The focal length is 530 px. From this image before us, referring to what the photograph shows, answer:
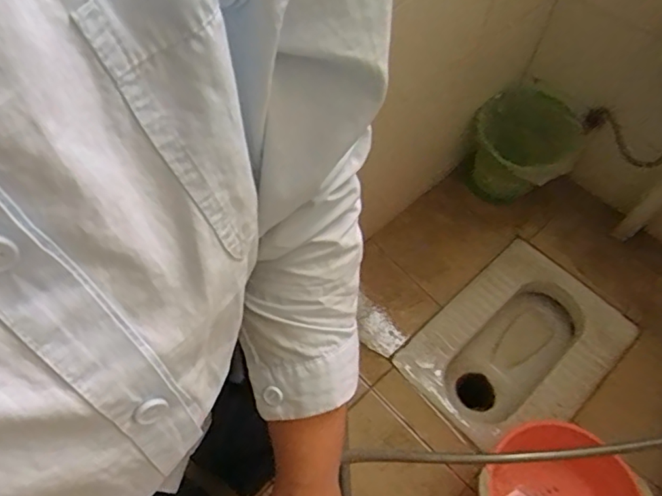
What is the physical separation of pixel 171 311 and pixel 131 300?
0.02 meters

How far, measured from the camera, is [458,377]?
138.2 centimetres

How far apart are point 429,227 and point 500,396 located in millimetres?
465

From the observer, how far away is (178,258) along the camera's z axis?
0.18 meters

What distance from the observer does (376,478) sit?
3.570ft

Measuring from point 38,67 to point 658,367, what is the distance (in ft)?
4.86

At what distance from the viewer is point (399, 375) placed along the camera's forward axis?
1218mm

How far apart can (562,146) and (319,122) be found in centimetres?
111.2

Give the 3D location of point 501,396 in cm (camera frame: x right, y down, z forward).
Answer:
(42.7, 37.2, 134.4)

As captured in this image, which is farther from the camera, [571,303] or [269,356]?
[571,303]

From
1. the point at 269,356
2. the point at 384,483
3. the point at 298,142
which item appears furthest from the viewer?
the point at 384,483

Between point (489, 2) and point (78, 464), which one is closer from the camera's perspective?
point (78, 464)

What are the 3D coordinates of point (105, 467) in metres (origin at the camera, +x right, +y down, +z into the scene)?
(-0.086, 0.084, 0.195)

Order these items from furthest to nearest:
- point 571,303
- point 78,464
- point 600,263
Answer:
point 600,263, point 571,303, point 78,464

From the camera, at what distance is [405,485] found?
110.6 centimetres

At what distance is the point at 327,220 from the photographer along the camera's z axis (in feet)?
0.98

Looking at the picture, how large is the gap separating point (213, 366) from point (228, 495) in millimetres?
828

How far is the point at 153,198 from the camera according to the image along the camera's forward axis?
170 millimetres

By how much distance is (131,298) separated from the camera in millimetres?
174

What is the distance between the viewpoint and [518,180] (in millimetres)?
1277

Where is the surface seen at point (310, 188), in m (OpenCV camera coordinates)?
(-0.010, -0.028, 0.248)

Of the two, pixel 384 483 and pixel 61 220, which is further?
pixel 384 483

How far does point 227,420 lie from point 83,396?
2.826ft
